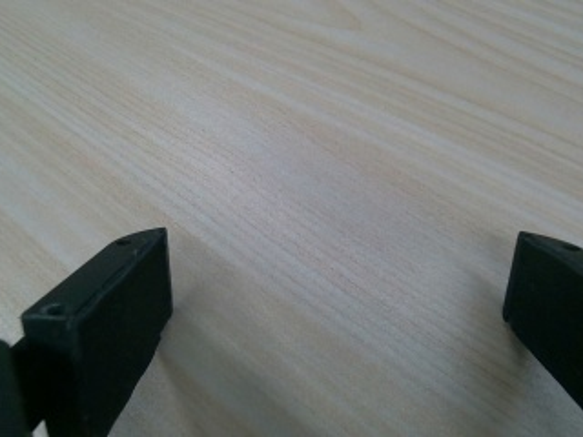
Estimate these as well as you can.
(1) In terms of distance to the camera, which is greater: point x=243, y=48 or point x=184, y=201?
Solution: point x=243, y=48
(2) How much distance separates the camera from point x=235, y=155? (Unit: centimetres)
Solution: 12.6
(3) Estimate the camera's range to point x=201, y=354. (Unit: centimetres)
Solution: 9.8
(4) Tell me how far into the scene point x=150, y=374 sits, measured from the camera. (Unit: centimetres)
Solution: 9.7
(5) Find the depth of point x=332, y=386. (Unit: centimetres)
Solution: 9.4
(6) Give me the range from the camera to point x=505, y=277. (Unit: centimetres)
Solution: 10.6
(7) Estimate the true distance between point x=243, y=48 and point x=201, y=354. (Unit: centimetres)
Solution: 11.0
